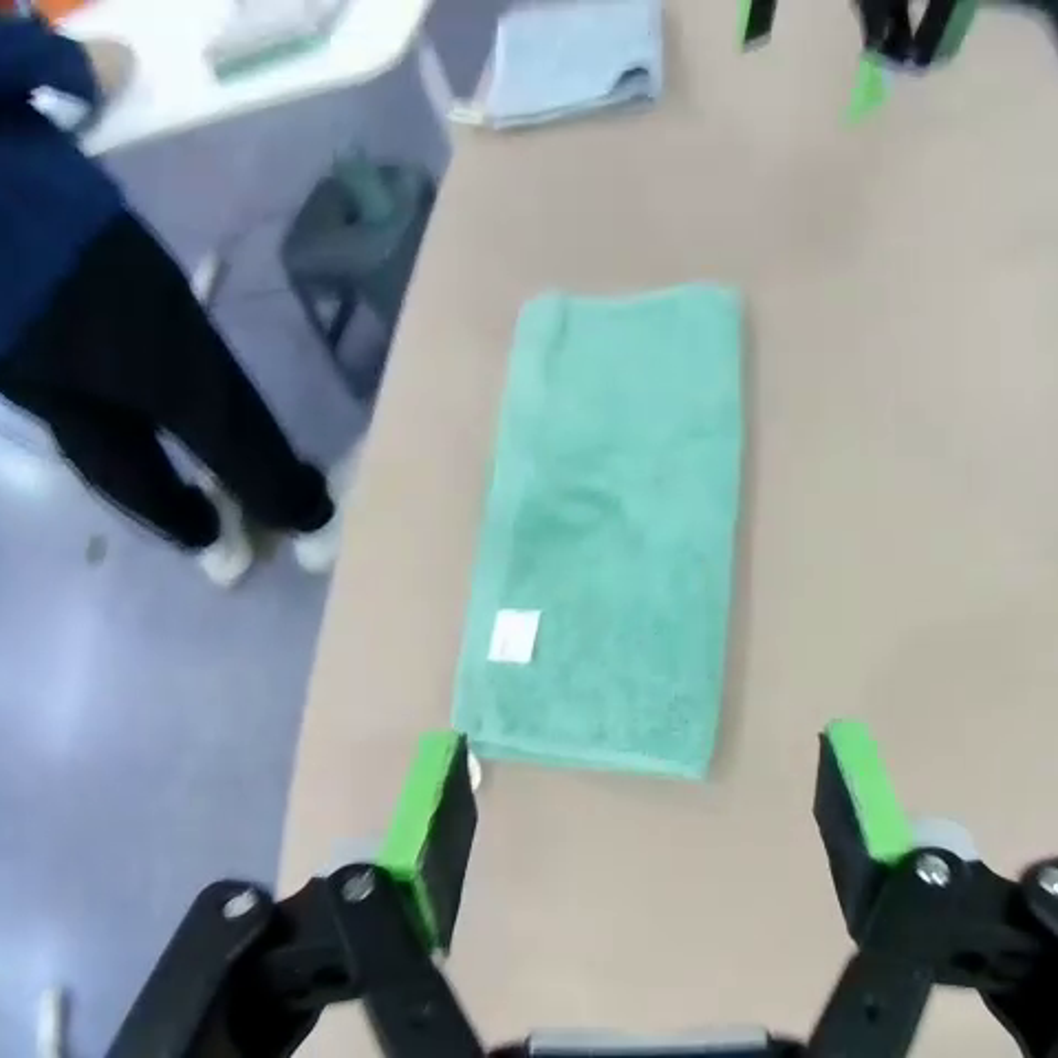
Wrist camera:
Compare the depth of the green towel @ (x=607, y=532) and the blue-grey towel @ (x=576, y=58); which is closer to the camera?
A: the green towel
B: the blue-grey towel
A: the green towel
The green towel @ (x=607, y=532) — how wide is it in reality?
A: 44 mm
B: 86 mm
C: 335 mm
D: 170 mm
D: 170 mm
